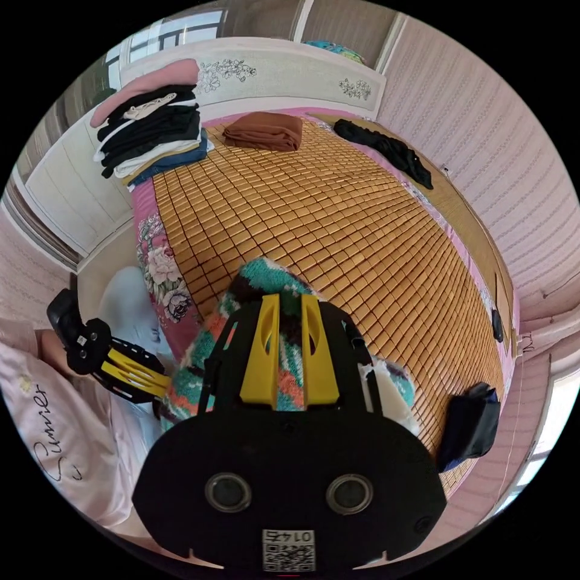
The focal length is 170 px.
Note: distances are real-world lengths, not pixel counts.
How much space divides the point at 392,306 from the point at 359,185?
1.437 ft

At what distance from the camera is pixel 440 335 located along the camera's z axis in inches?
14.77

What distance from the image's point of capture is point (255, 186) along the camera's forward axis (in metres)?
0.416

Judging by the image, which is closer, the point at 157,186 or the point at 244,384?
the point at 244,384

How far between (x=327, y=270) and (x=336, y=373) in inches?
12.21

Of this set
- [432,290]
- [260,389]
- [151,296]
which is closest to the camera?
[260,389]

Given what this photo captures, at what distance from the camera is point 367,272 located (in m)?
0.381

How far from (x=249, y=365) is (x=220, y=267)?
295 mm

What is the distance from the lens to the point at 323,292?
0.339 meters

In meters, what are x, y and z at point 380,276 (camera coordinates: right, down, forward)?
(0.224, -0.049, 0.386)

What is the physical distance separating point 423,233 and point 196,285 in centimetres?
75.3

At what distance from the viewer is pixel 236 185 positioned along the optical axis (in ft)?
1.333

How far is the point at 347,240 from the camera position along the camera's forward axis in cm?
40.1

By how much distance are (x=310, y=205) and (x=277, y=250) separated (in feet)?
0.600

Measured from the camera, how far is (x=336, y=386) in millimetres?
61

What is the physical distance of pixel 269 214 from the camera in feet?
1.259

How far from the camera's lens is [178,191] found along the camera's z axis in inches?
15.09

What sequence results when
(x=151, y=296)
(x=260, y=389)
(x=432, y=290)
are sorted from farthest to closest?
(x=432, y=290) > (x=151, y=296) > (x=260, y=389)

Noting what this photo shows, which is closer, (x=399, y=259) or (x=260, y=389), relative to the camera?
(x=260, y=389)

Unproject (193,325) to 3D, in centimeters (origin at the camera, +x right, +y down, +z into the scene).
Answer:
(-18.1, 5.6, 28.1)

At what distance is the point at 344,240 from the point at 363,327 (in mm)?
218

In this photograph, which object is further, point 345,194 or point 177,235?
point 345,194

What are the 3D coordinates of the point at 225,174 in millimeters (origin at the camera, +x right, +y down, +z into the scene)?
(-200, -372, 421)
